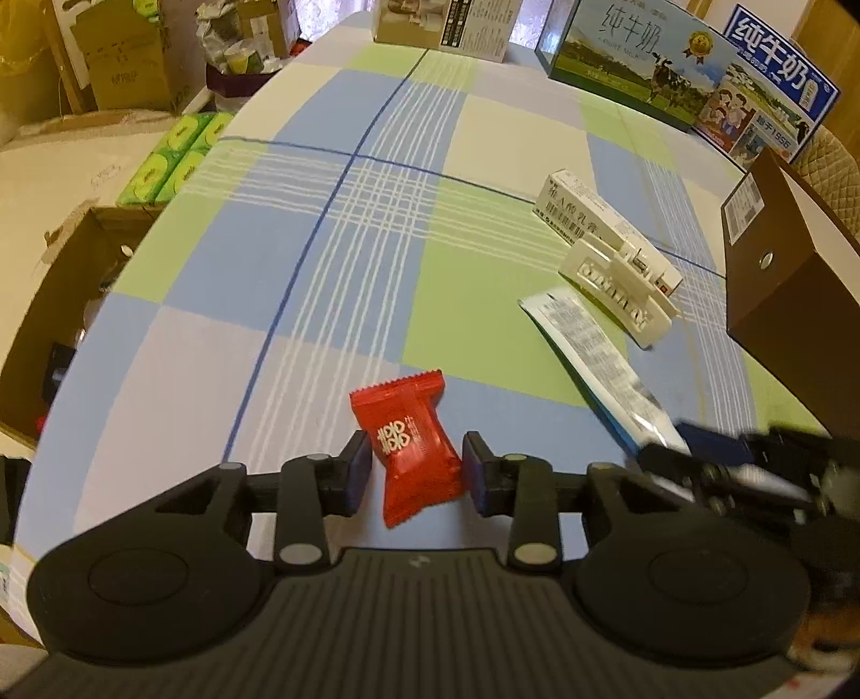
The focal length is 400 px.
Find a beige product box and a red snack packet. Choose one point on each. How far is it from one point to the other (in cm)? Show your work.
Beige product box: pixel (571, 209), depth ≈ 27.3 cm
Red snack packet: pixel (416, 452), depth ≈ 16.6 cm
Difference across the image ≈ 18.5 cm
Depth difference = 27.3 - 16.6 = 10.7 cm
Straight-line distance = sqrt(difference across the image^2 + depth difference^2) = sqrt(18.5^2 + 10.7^2) = 21.4 cm
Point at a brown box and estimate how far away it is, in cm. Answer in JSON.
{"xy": [141, 64], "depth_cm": 62.0}
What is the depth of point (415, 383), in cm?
19.1
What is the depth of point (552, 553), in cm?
6.0
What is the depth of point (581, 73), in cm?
45.1
